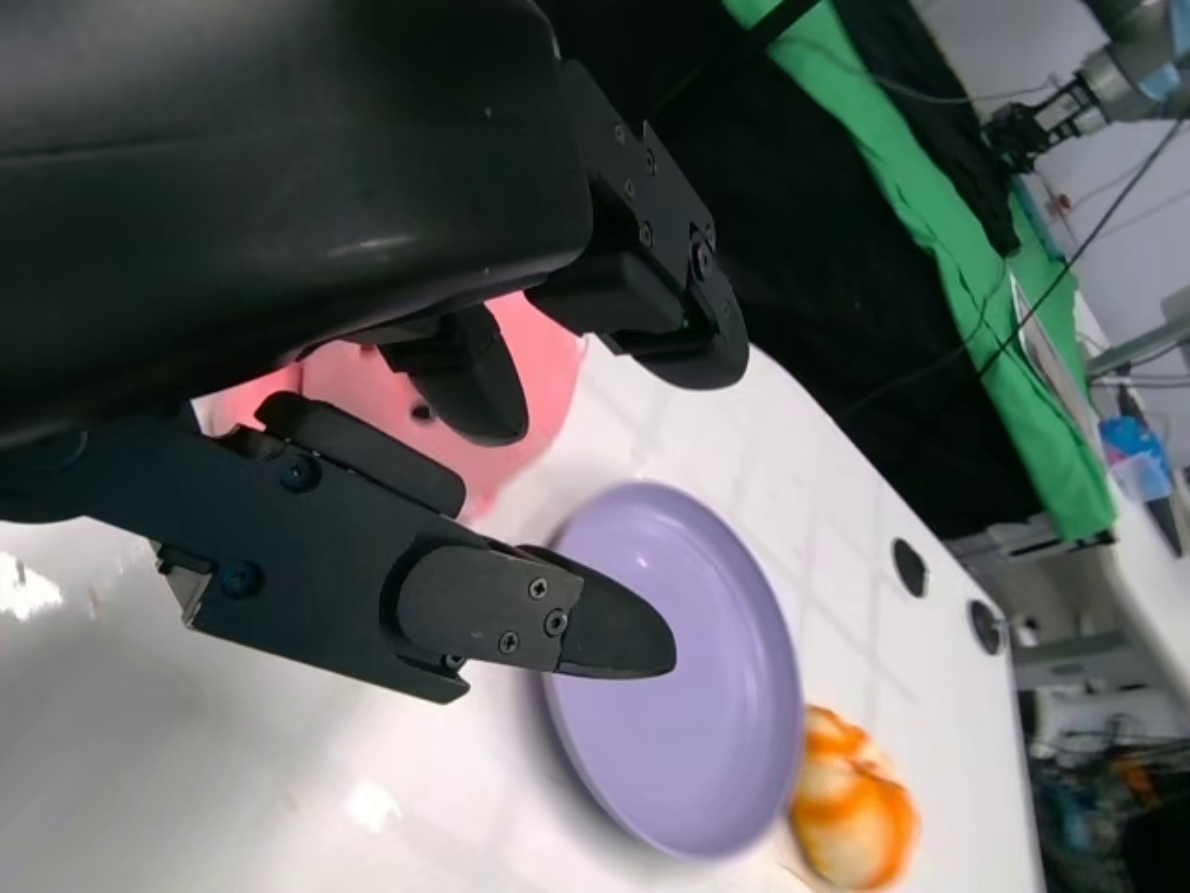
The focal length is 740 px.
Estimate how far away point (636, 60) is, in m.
0.79
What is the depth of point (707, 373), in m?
0.16
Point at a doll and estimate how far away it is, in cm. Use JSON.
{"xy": [549, 399], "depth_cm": 32.8}
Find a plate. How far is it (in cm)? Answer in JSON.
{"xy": [707, 689], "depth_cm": 44.1}
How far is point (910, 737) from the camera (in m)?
0.60
